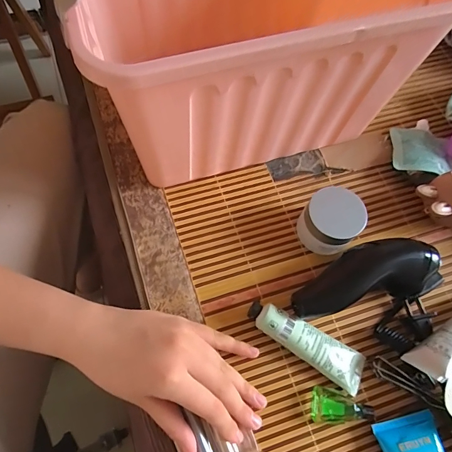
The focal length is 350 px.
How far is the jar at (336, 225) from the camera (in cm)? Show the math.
Opposite edges: (304, 246), (356, 194)
Physical size ≈ 7.0 cm
Apparent size = √((356 - 304)² + (246 - 194)²) = 74 px
Distance from the camera = focal length × physical size / apparent size = 350 × 7.0 / 74 = 33.1 cm
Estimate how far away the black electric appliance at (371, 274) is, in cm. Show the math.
Opposite edges: (291, 296), (439, 268)
Physical size ≈ 13.6 cm
Apparent size = √((439 - 291)² + (296 - 268)²) = 151 px
Distance from the camera = focal length × physical size / apparent size = 350 × 13.6 / 151 = 31.5 cm
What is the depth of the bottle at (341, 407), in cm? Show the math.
Opposite edges: (310, 407), (373, 409)
Physical size ≈ 5.5 cm
Apparent size = √((373 - 310)² + (409 - 407)²) = 63 px
Distance from the camera = focal length × physical size / apparent size = 350 × 5.5 / 63 = 30.6 cm
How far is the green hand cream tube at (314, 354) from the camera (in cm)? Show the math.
Opposite edges: (254, 303), (361, 379)
Physical size ≈ 11.5 cm
Apparent size = √((361 - 254)² + (379 - 303)²) = 131 px
Distance from the camera = focal length × physical size / apparent size = 350 × 11.5 / 131 = 30.7 cm
